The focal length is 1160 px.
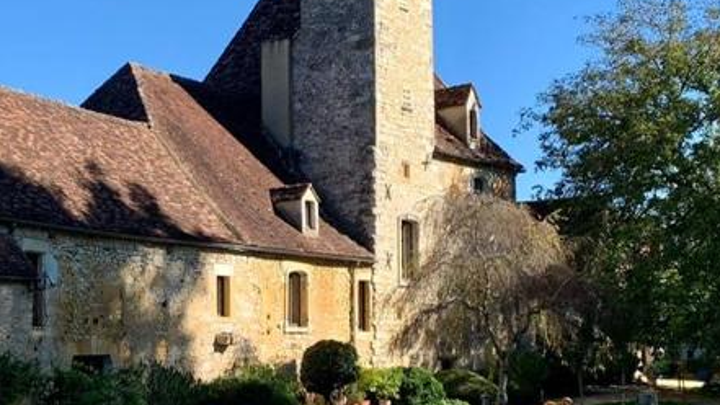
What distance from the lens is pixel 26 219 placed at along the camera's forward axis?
21.0 m

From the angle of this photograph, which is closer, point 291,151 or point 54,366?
point 54,366

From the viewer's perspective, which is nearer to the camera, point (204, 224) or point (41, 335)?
point (41, 335)

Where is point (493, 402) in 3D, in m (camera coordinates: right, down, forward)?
(3.90, 5.94, 35.10)

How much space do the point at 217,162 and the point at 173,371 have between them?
698cm

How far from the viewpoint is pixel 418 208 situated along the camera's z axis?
34065mm

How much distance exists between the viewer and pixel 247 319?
27.4 m

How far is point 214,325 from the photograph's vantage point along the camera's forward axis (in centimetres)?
2630

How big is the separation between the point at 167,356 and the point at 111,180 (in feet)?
13.3

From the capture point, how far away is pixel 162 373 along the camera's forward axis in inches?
957

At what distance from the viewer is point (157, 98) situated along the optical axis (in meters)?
30.5

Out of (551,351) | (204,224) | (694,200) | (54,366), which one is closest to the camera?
(54,366)

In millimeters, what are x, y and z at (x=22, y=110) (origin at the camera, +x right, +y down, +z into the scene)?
(-7446, -2067, 25014)

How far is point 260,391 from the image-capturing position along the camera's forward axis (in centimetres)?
2470

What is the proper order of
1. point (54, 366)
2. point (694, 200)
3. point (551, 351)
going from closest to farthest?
1. point (54, 366)
2. point (694, 200)
3. point (551, 351)

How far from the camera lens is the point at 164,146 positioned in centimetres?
2841

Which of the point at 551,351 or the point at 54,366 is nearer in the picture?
the point at 54,366

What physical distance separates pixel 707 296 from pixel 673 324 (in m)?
1.45

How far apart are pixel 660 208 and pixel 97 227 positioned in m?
16.6

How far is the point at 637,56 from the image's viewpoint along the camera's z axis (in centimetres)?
3578

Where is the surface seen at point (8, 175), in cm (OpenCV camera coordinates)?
(-682, -55, 2198)

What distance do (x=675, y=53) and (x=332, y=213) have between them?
34.3ft

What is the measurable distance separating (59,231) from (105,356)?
3.02 meters
